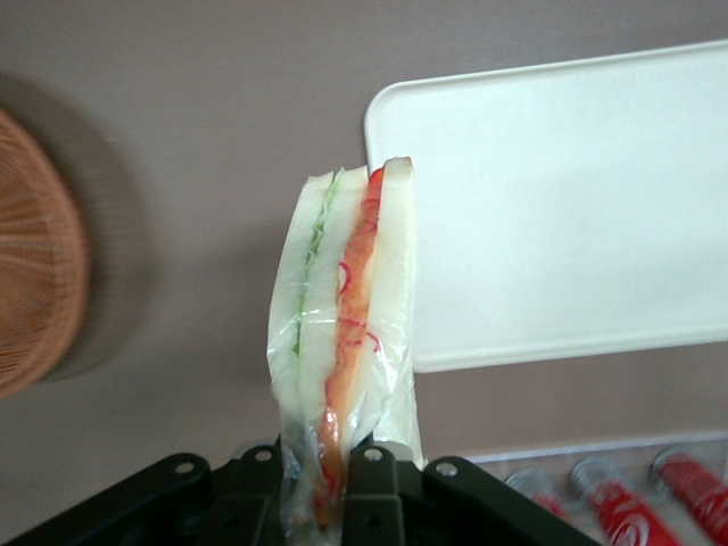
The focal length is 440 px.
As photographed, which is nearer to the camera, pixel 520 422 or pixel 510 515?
pixel 510 515

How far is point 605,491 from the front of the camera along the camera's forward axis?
444 millimetres

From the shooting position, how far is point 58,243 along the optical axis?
352mm

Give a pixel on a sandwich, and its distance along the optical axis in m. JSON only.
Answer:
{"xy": [347, 340], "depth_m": 0.133}

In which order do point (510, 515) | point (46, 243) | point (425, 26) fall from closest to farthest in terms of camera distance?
point (510, 515) < point (425, 26) < point (46, 243)

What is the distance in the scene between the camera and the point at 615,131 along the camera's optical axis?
37.9 cm

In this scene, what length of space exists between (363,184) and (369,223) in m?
0.027

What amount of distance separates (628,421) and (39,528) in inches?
20.02

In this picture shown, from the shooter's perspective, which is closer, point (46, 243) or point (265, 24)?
point (265, 24)

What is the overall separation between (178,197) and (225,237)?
5.5cm

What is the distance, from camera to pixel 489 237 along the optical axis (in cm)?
40.4

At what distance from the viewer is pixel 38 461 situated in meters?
0.479

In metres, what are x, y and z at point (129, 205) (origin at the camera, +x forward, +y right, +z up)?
(0.402, -0.218, 0.068)

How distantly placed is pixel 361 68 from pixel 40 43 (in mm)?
269

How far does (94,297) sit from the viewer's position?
0.427 m

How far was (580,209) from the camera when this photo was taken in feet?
1.301

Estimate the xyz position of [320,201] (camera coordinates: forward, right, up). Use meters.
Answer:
(0.180, -0.019, 0.031)

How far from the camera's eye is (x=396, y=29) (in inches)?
14.24
